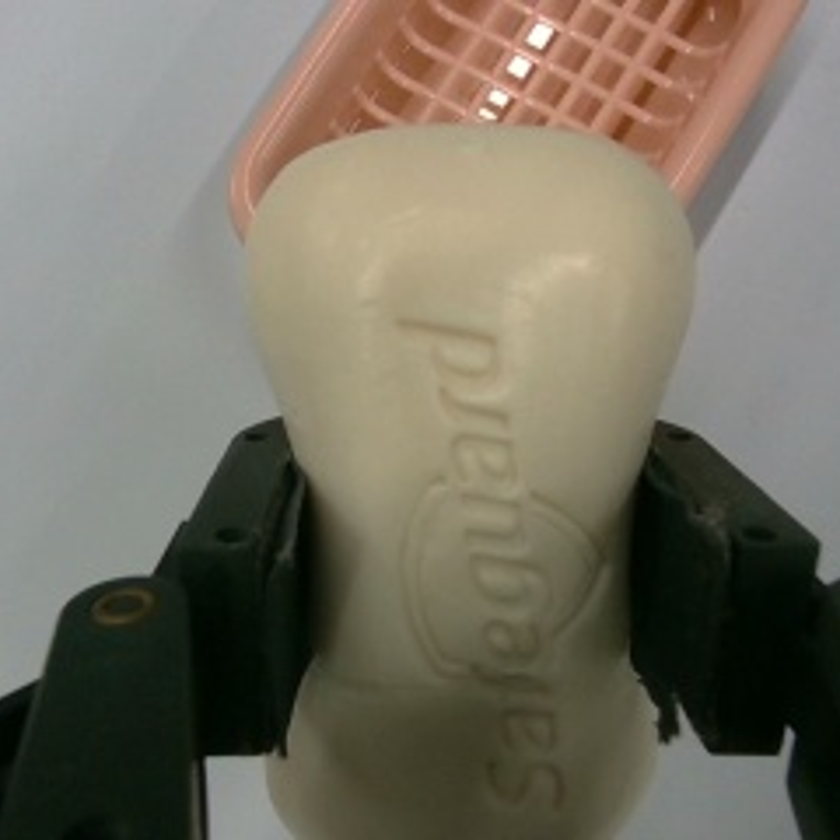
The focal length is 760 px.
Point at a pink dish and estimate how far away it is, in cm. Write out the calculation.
Pixel: (740, 82)
Edge pixels: (255, 119), (762, 87)
Span in pixels = √((762 − 255)² + (119 − 87)²) = 508 px
True span ≈ 10.9 cm
Depth = focal length × true span / span in pixels = 760 × 10.9 / 508 = 16.3 cm
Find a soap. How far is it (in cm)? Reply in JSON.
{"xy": [470, 404], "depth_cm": 7.6}
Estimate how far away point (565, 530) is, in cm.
8.0
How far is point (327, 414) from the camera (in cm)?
8.1
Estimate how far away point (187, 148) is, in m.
0.20
